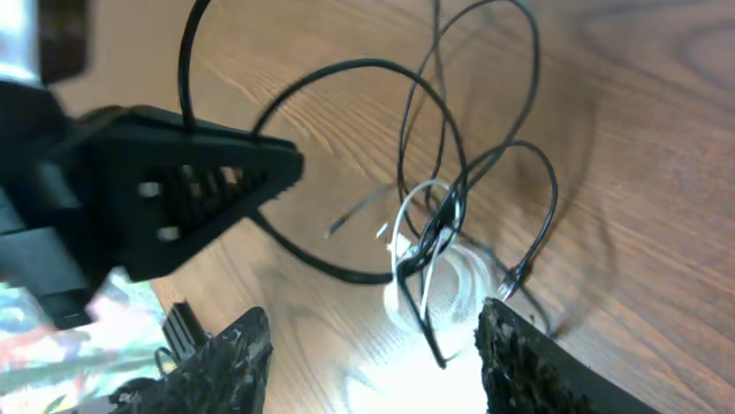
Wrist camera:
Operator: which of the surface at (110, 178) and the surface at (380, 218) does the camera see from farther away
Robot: surface at (380, 218)
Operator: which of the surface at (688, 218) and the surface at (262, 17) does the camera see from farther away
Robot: surface at (262, 17)
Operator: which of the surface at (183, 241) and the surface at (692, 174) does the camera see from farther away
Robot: surface at (692, 174)
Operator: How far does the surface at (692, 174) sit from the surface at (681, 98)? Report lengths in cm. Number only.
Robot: 6.5
